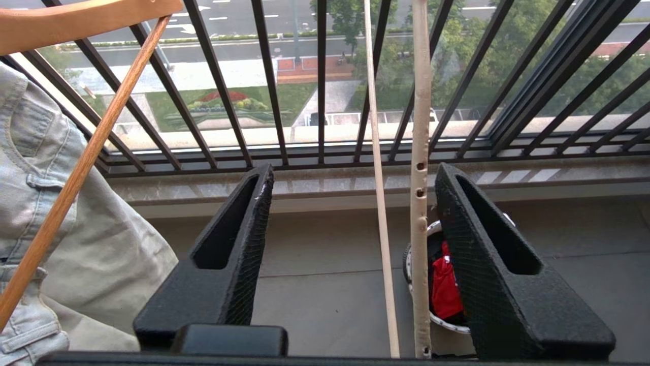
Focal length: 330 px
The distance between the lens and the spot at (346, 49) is 801 millimeters.
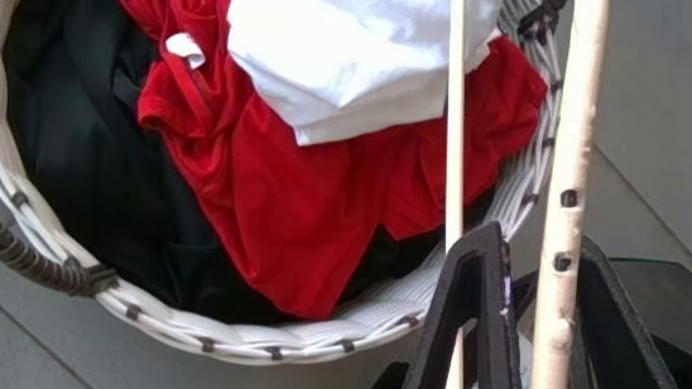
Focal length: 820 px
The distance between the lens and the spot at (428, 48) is 467 millimeters.
